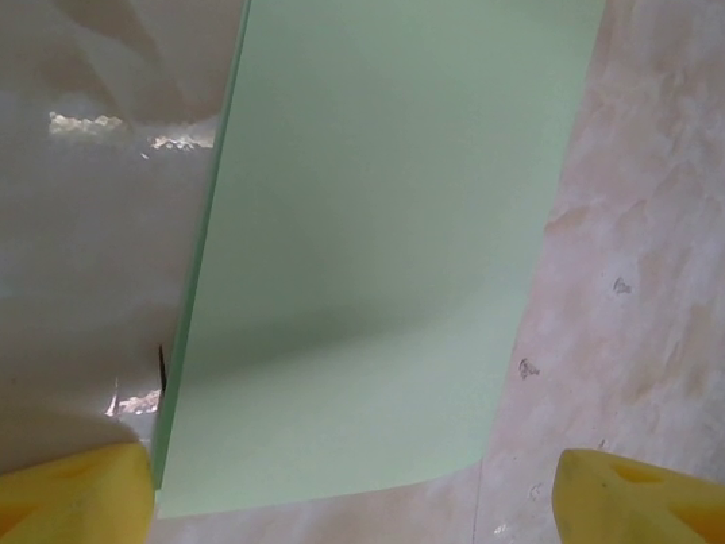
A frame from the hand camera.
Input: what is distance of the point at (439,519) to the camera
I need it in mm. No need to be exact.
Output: 156 mm.
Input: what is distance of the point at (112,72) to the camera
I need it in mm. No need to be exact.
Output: 75 mm.
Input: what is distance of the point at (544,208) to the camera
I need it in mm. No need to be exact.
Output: 148 mm.
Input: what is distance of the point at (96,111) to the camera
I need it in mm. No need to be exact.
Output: 75 mm.
